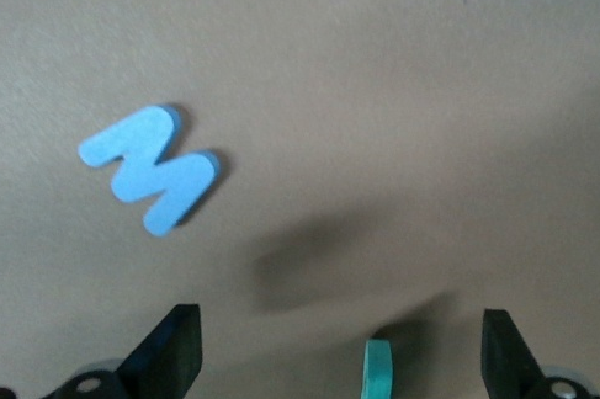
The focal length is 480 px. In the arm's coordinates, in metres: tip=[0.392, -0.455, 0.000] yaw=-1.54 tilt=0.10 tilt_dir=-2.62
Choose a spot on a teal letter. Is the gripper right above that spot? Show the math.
Teal letter: pixel (376, 389)
Where the gripper would land: (342, 320)
Error right in the picture ~ 0.011 m
Error up in the picture ~ -0.011 m
Picture right, in the arm's axes = (cos(yaw), sin(yaw)) = (cos(-1.54), sin(-1.54)) = (0.031, -1.000)
Picture up, in the arm's axes = (-sin(yaw), cos(yaw)) = (1.000, 0.031)
Move = error right * picture right + error up * picture up = 0.011 * (0.031, -1.000) + (-0.011) * (1.000, 0.031) = (-0.011, -0.011) m
Goal = tip + move = (0.392, -0.455) + (-0.011, -0.011) = (0.381, -0.466) m
Length of the move = sqrt((-0.011)**2 + (-0.011)**2) = 0.016 m
Lined up (within 0.02 m)? 0.016 < 0.02, so yes
